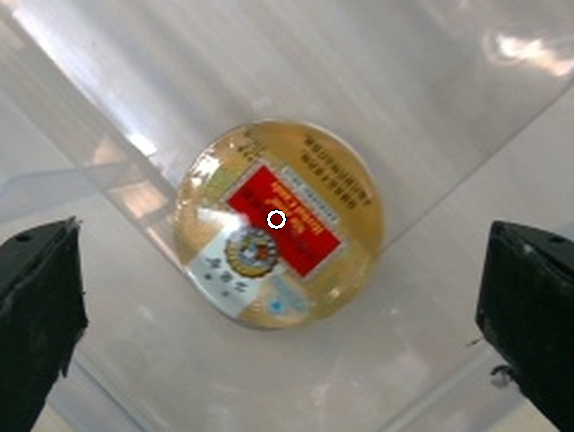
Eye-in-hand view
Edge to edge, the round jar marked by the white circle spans 6.7 cm.
